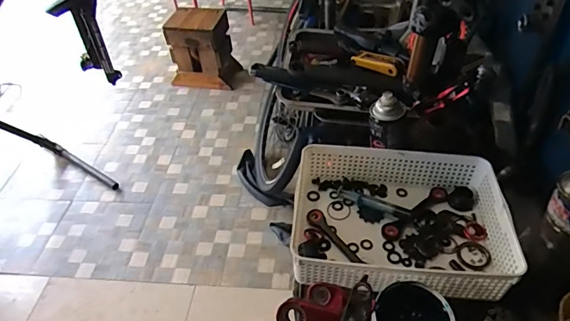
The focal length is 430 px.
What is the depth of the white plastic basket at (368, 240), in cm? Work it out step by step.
Endpoints: (289, 243), (527, 265)
Physical size ≈ 39.4 cm
Size in pixels = √((527 − 289)² + (265 − 243)²) = 239 px
Distance from the camera = focal length × physical size ÷ size in pixels = 430 × 39.4 ÷ 239 = 70.9 cm
